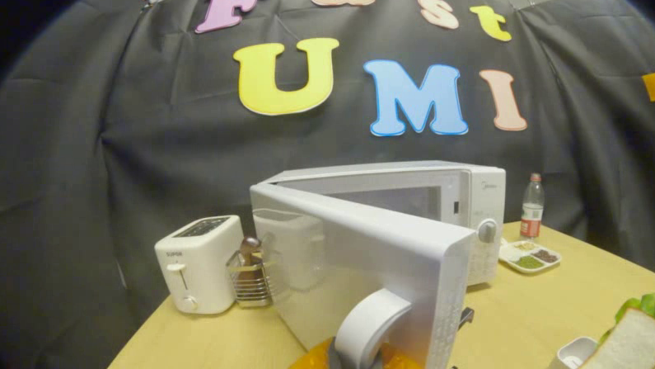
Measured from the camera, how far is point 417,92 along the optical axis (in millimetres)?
854

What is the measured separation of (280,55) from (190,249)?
2.487ft

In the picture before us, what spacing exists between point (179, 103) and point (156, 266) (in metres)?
0.64

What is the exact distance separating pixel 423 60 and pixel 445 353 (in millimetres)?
1034

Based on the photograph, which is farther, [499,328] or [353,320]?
[499,328]

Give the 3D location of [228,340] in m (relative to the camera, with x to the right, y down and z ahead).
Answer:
(-0.189, 0.308, 0.373)

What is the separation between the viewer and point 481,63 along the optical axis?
874 millimetres

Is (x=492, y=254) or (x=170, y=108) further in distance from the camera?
(x=170, y=108)

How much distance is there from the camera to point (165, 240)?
464 millimetres

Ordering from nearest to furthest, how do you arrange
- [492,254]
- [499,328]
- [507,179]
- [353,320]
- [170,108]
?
1. [353,320]
2. [499,328]
3. [492,254]
4. [170,108]
5. [507,179]

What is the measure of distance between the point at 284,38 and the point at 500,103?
0.88m

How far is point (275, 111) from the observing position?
0.81 m

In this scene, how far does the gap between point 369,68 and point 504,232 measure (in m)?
0.79

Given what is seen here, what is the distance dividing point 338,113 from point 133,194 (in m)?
0.76

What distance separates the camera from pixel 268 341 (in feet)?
1.23

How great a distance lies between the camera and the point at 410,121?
0.86 meters

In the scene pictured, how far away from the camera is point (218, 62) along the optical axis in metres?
0.79

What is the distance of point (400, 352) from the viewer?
0.342ft

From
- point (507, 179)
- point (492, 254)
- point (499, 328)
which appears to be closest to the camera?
point (499, 328)

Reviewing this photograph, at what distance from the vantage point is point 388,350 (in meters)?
0.11

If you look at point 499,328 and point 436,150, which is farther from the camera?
point 436,150

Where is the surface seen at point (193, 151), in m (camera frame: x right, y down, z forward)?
(-0.433, -0.133, 0.770)

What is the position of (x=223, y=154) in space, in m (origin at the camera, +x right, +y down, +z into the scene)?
(-0.327, -0.114, 0.786)
